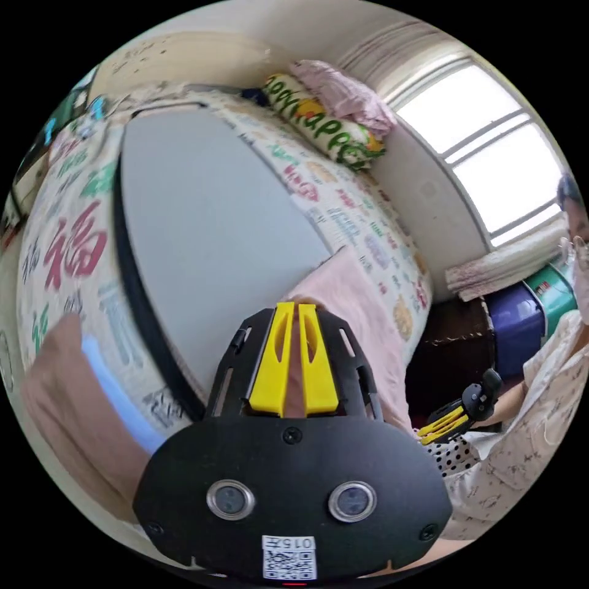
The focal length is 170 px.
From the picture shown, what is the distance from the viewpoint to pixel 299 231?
1.268 ft

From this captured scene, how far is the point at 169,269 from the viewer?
21.6 centimetres

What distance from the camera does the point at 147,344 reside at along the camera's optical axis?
177 millimetres

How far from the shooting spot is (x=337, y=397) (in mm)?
63

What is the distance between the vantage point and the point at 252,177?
1.210 feet

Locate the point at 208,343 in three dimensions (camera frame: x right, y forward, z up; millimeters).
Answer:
(-125, 219, -60)

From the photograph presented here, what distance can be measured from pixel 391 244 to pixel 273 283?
0.717m

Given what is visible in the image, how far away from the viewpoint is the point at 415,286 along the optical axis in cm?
75.2

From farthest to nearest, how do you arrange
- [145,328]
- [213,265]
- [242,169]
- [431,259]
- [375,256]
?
[431,259]
[375,256]
[242,169]
[213,265]
[145,328]

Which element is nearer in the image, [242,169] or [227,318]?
[227,318]

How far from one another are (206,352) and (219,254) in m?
0.158

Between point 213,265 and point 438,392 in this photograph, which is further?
point 438,392

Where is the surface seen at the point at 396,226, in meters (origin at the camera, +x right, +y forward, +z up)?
(0.612, 0.917, 0.461)

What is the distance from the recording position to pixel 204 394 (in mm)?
195

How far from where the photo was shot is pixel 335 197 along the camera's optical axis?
0.585 m

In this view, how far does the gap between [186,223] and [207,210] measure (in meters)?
0.053

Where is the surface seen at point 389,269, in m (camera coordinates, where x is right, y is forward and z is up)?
(0.365, 0.622, 0.123)

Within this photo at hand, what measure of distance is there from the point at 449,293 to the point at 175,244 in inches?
58.60

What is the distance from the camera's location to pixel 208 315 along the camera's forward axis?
9.05 inches

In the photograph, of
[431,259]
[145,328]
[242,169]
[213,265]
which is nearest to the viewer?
[145,328]

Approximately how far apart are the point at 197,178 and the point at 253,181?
0.457ft

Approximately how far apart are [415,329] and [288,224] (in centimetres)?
62.7

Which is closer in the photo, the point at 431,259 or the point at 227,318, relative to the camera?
the point at 227,318
